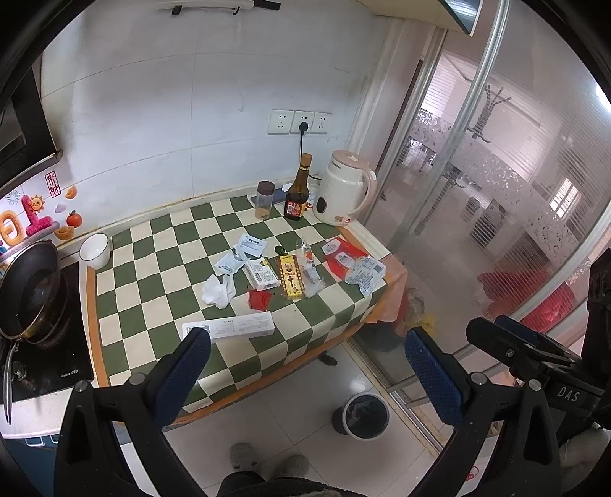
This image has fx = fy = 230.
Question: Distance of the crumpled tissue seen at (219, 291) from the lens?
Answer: 20.7 in

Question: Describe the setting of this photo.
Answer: It is a kitchen with a counter beside a stove and a glass partition.

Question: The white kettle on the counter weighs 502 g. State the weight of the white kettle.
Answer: 502 g

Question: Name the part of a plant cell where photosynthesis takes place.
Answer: The chloroplast

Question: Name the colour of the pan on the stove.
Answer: Black

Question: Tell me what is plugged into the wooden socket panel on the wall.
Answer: The socket panel is white, not wooden; a black plug is in it.

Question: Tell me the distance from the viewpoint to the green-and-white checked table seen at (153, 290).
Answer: 20.4 in

